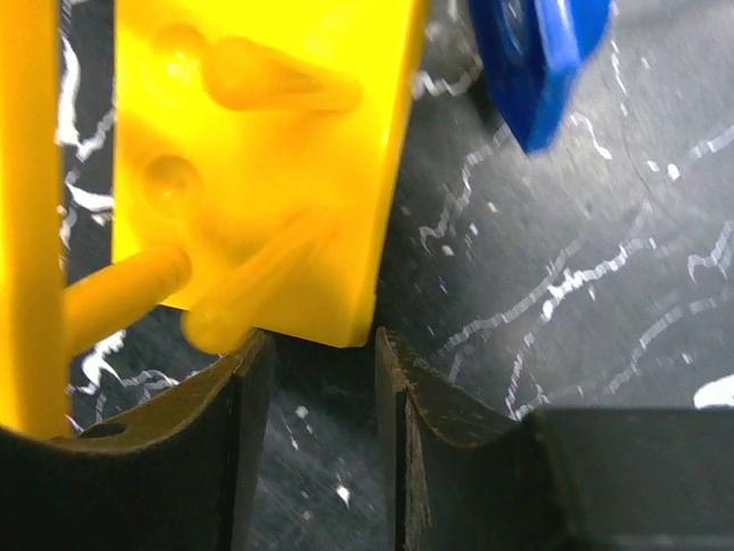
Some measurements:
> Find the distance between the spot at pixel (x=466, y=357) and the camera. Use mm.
roughly 151mm
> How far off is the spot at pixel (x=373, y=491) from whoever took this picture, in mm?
roughly 171mm
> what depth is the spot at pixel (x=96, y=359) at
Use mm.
roughly 170mm
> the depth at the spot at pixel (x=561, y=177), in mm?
roughly 132mm
